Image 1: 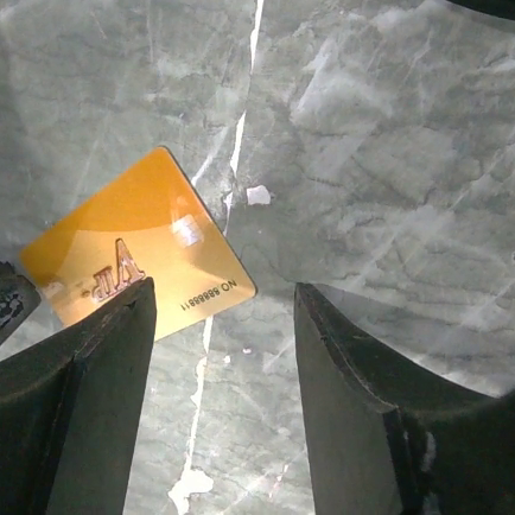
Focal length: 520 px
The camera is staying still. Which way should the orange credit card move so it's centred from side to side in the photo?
Right.
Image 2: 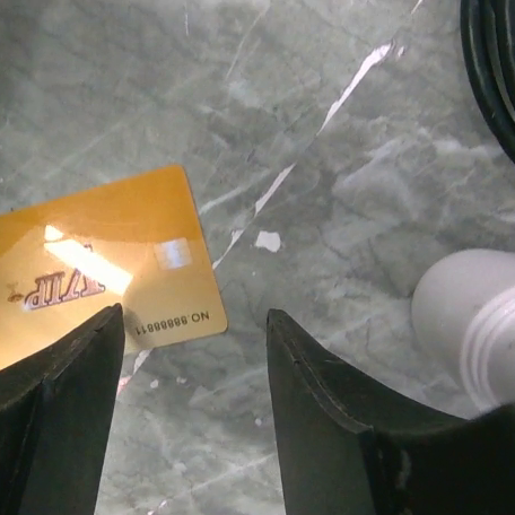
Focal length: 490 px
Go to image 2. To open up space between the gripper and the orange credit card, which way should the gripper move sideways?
Right.
